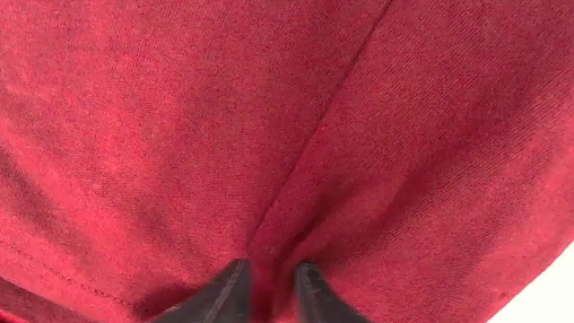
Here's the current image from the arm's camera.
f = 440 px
Q1. Is the maroon t-shirt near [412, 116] still farther away than 0.3 in along the line the tool tip is pointing? Yes or no?
A1. yes

Q2. Is the maroon t-shirt on the gripper's right or left side? Tell me briefly.
A2. Right, judging by the image.

